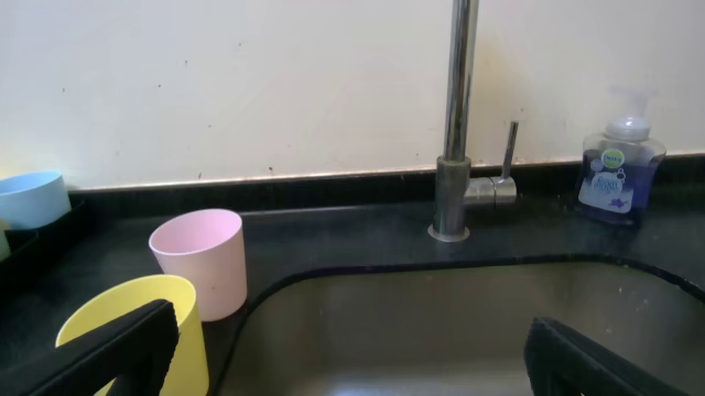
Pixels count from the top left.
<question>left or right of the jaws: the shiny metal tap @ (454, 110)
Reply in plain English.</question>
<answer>Compared with the jaws, the shiny metal tap @ (454, 110) is off to the right.</answer>
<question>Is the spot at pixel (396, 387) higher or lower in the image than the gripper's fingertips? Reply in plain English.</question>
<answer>The spot at pixel (396, 387) is lower in the image.</answer>
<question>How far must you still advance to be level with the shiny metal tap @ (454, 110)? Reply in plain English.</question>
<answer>Measured along the approach axis, the fingertips are short of the shiny metal tap @ (454, 110) by 11.9 inches.</answer>
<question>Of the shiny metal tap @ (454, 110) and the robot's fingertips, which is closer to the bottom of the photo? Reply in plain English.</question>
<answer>The robot's fingertips are nearer the bottom of the photo than the shiny metal tap @ (454, 110).</answer>
